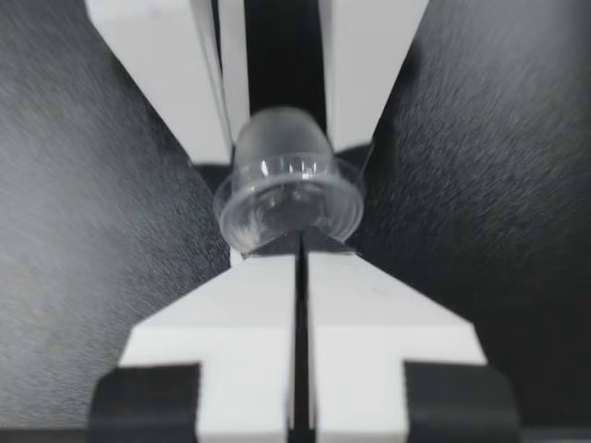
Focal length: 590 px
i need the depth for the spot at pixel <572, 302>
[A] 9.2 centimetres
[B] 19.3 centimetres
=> B
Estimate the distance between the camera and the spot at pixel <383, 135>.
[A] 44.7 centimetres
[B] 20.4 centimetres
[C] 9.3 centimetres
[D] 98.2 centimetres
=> B
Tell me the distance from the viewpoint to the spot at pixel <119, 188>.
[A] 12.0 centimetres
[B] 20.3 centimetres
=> B
